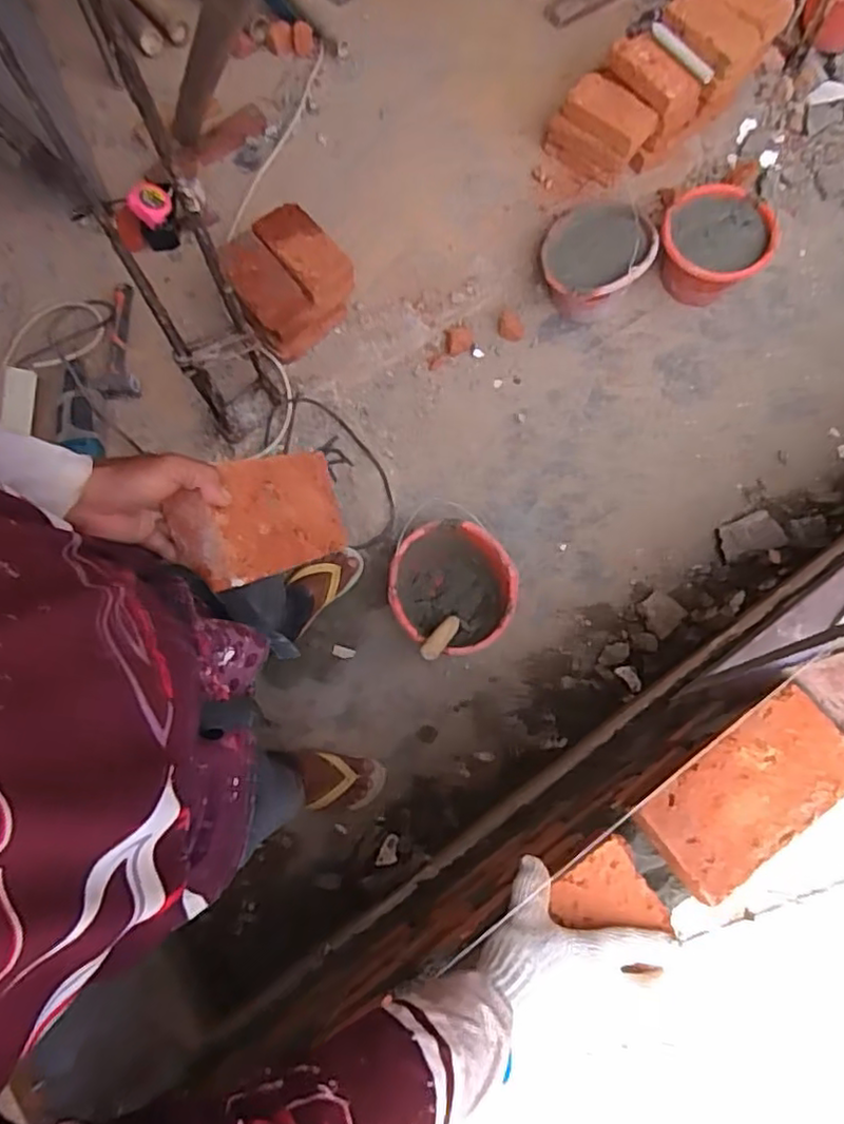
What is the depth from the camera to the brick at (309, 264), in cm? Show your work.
Edges: (272, 210), (347, 301)
Physical size across the view ≈ 23.6 cm
Apparent size = √((347 − 272)² + (301 − 210)²) = 118 px
Focal length ≈ 680 px
Depth = focal length × physical size ÷ apparent size = 680 × 23.6 ÷ 118 = 136.0 cm
